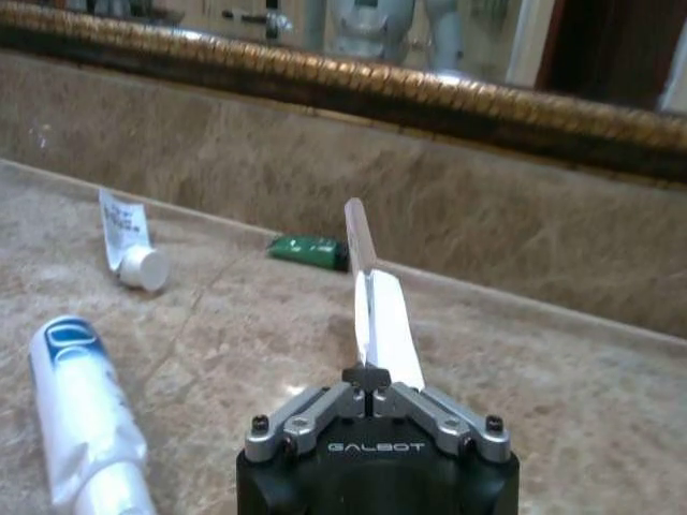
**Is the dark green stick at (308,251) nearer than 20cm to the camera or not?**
no

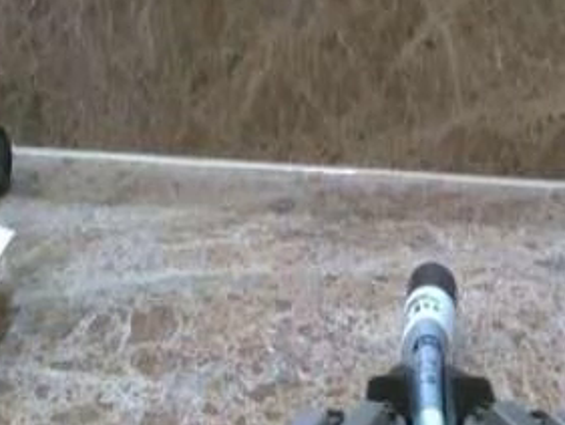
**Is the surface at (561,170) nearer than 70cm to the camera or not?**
yes

